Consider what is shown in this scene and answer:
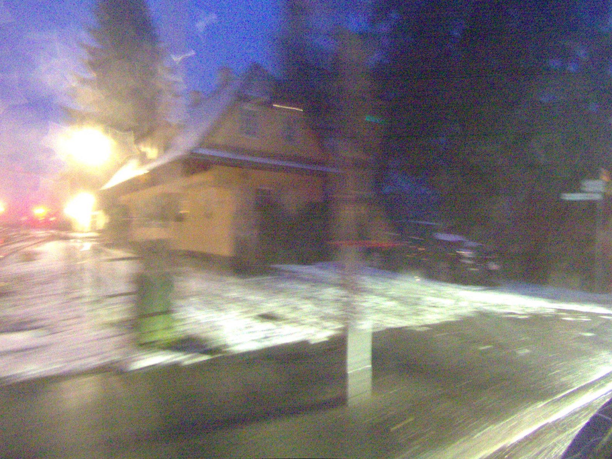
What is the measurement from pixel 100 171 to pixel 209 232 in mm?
30411

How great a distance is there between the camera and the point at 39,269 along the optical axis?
12.3m

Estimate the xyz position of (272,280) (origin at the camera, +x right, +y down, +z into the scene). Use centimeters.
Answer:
(-88, 128, 986)

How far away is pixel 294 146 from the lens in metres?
16.0

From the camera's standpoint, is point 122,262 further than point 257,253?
Yes

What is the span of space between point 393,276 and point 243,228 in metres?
6.15

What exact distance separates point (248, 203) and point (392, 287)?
7366 mm

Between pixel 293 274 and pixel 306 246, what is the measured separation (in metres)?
2.40

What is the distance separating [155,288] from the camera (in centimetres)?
857

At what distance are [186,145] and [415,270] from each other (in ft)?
30.7

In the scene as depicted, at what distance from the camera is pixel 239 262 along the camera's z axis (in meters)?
13.9

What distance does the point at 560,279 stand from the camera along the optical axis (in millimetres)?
11165

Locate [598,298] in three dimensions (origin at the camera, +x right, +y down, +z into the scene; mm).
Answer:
(6607, 1505, 8681)

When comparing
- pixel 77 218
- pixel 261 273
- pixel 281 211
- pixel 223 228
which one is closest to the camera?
pixel 77 218

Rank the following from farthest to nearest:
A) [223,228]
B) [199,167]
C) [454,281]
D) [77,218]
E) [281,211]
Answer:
[223,228] → [199,167] → [281,211] → [454,281] → [77,218]

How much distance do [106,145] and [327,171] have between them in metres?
32.2

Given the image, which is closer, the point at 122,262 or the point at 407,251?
the point at 407,251

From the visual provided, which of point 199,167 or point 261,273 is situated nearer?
point 261,273

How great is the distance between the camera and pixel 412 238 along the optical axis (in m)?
11.4

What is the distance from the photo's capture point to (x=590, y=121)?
12.5 metres

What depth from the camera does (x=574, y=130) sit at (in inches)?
489

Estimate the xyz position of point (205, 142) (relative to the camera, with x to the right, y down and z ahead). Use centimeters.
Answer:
(-358, -299, 1343)

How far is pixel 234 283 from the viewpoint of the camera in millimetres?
9508
